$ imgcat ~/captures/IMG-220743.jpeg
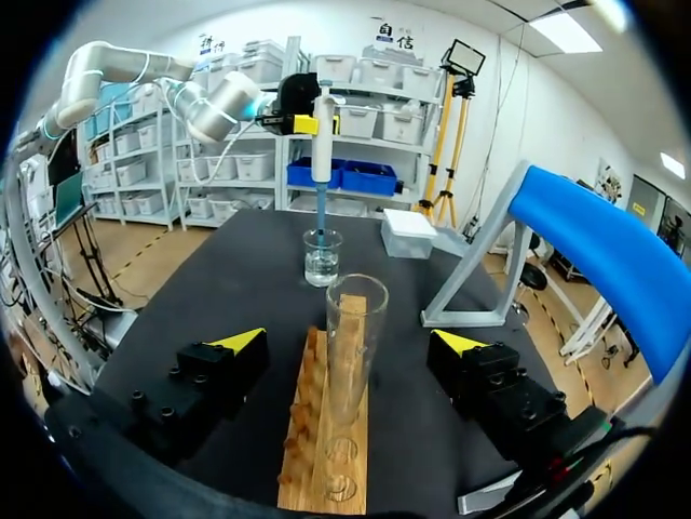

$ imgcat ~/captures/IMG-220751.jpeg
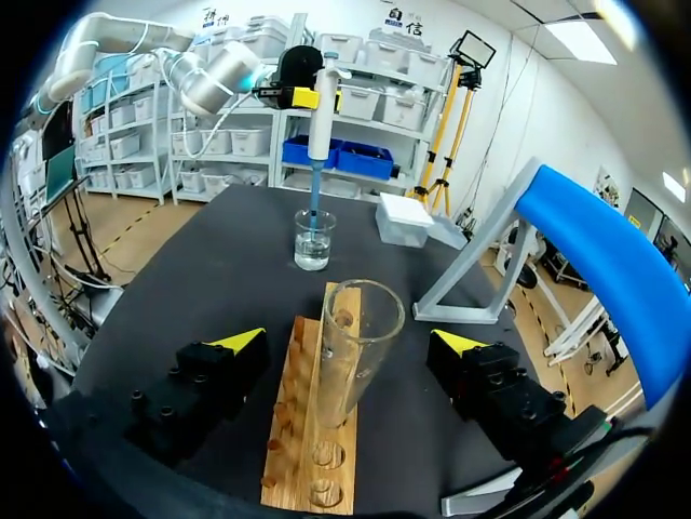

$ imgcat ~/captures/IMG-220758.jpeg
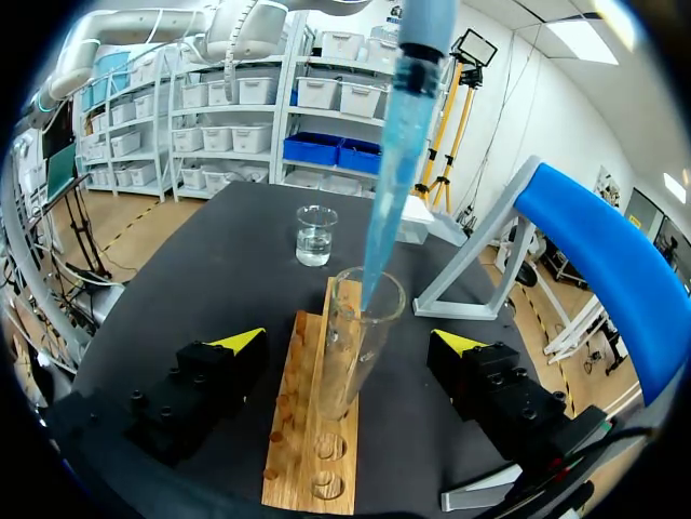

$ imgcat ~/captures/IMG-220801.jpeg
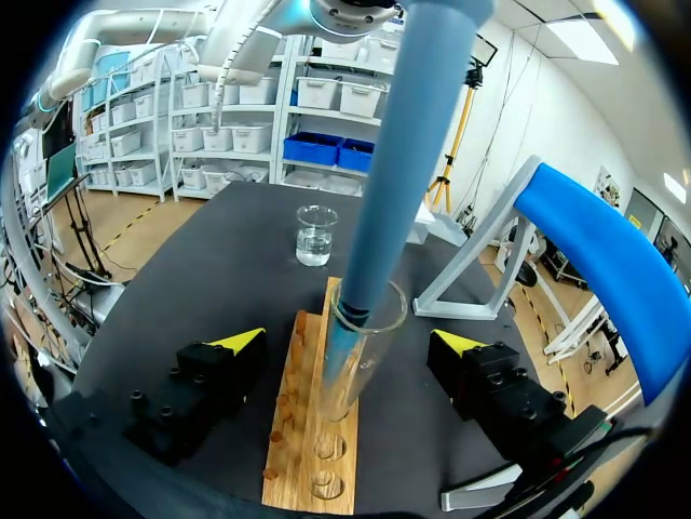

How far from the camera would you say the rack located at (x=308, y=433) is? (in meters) Approx. 0.11m.
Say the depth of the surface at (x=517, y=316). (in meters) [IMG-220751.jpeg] Approx. 1.50m.
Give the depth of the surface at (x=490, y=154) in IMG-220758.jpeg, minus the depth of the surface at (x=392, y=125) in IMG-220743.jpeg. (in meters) 0.55m.
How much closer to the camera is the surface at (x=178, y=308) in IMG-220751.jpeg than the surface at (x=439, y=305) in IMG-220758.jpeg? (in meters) 0.09m.
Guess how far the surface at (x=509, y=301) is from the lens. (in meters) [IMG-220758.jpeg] Approx. 1.59m.
